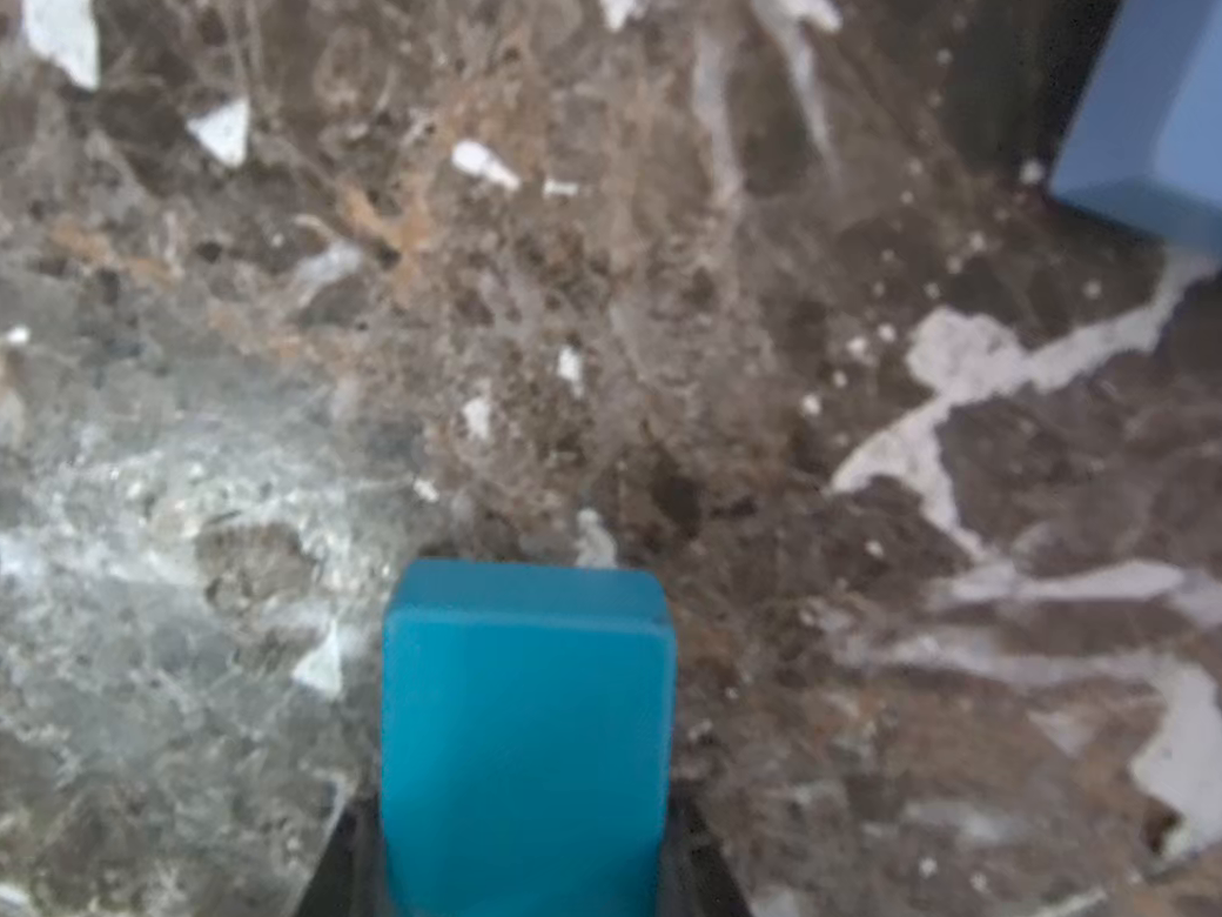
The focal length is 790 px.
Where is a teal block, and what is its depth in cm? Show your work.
Position in the image: (526, 656)
Endpoints: (384, 830), (661, 835)
Size in the image = √((661 − 384)² + (835 − 830)²) = 277 px
Physical size ≈ 2.8 cm
Distance = focal length × physical size / size in the image = 790 × 2.8 / 277 = 8.0 cm
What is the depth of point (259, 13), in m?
0.087
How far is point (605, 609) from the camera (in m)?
0.080
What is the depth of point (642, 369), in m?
0.089
